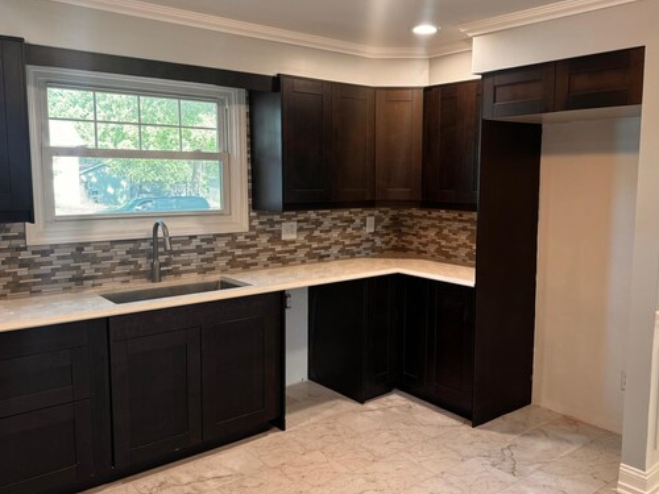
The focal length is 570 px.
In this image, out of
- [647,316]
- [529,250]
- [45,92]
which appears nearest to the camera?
[647,316]

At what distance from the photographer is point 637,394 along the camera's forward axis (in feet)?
8.59

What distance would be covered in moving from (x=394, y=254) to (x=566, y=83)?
1928mm

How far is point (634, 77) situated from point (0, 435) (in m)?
3.16

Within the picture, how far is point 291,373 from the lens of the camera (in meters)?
4.11

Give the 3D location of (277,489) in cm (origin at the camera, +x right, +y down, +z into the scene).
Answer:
(-24, 115, 275)

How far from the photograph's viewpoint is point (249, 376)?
317 centimetres

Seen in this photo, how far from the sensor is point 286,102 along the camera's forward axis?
3.48 metres

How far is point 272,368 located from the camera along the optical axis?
10.7ft

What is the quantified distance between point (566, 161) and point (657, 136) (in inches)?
39.2

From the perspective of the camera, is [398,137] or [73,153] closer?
[73,153]

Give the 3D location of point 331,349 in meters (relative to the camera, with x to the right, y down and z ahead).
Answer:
(0.02, 0.71, 3.96)

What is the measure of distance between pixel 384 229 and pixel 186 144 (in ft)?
5.32

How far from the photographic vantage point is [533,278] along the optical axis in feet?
11.9

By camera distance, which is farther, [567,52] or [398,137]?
[398,137]

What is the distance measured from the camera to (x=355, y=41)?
12.0 feet

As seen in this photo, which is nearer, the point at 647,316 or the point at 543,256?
the point at 647,316

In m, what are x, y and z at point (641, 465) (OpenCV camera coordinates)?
(1.46, 1.02, 2.61)

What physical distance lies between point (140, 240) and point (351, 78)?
1.71 m

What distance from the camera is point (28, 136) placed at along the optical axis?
8.76ft

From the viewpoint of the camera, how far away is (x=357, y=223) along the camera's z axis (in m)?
4.24

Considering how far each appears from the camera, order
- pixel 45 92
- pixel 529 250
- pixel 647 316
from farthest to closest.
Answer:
pixel 529 250, pixel 45 92, pixel 647 316

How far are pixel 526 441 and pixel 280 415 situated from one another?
1.42 m
